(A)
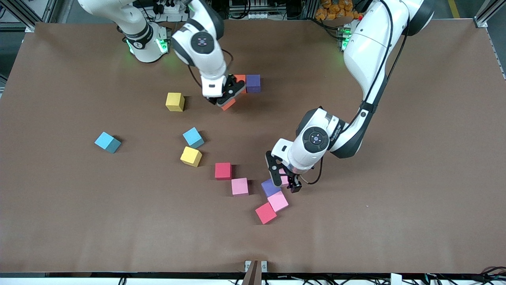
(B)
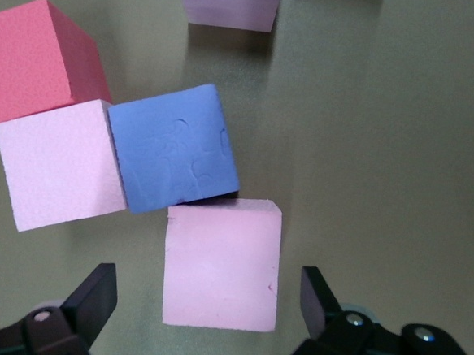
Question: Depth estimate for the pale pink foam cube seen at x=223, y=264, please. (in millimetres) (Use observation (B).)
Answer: 166

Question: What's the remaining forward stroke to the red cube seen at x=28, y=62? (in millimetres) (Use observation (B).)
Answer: 16

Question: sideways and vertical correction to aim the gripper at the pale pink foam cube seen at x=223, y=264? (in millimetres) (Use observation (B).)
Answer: right: 7 / up: 9

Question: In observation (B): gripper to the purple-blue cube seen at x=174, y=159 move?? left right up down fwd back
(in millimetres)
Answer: left: 19 / up: 64 / forward: 9

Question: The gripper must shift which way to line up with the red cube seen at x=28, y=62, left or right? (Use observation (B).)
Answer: left

